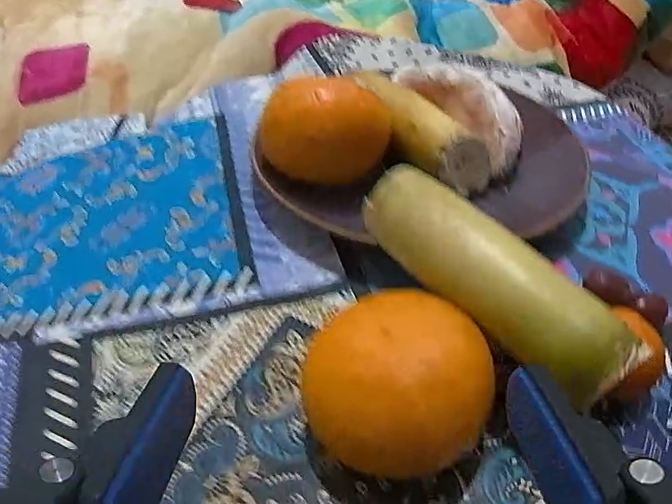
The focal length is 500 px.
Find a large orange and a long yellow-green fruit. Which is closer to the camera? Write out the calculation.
Large orange: at (398, 376), depth ≈ 13.6 cm
Long yellow-green fruit: at (452, 245), depth ≈ 16.6 cm
Compare the depths: 13.6 < 16.6
Closer: large orange
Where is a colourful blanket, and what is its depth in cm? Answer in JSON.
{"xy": [79, 34], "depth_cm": 51.3}
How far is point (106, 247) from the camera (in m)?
0.238
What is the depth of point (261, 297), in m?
0.217
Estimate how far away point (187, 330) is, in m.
0.201
